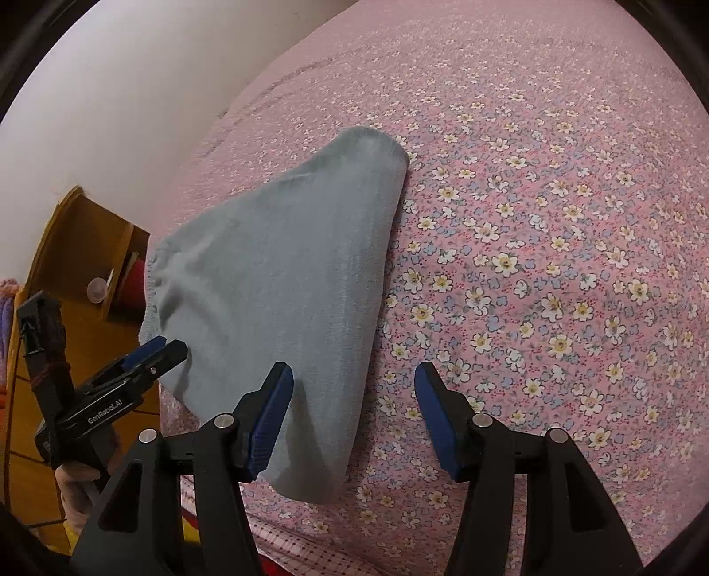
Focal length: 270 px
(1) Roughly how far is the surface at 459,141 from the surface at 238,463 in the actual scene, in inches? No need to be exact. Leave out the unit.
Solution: 8
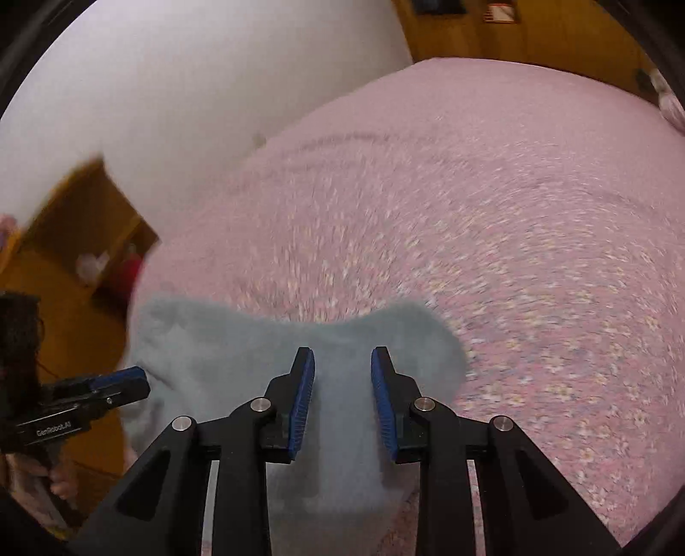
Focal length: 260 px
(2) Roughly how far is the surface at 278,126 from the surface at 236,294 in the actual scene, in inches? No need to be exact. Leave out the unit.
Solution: 54
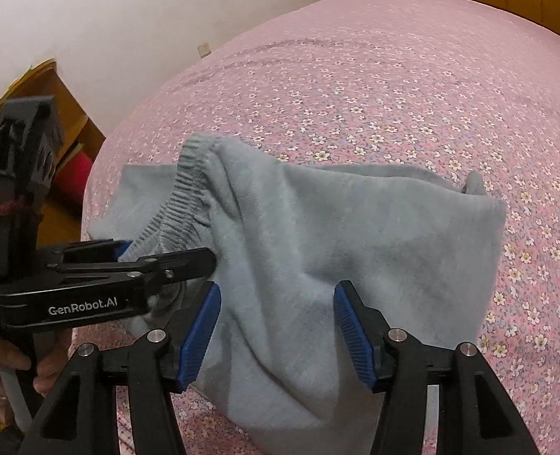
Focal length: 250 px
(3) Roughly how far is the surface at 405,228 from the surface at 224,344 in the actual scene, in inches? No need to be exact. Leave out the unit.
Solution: 5
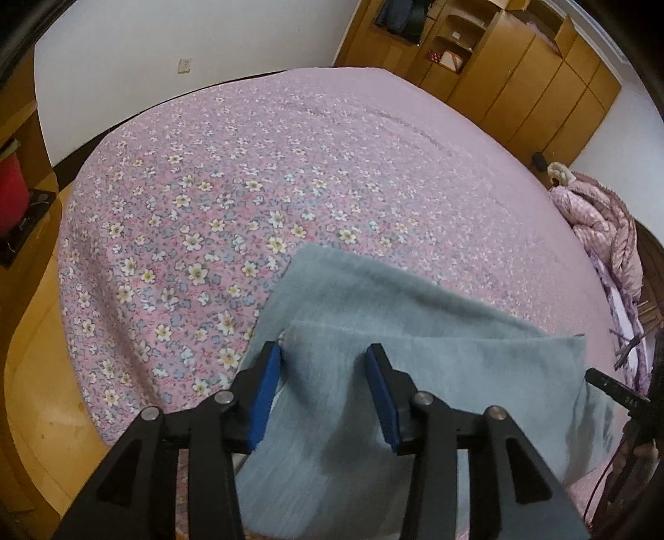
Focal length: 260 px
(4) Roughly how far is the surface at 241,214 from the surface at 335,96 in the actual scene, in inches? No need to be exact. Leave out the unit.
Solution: 12
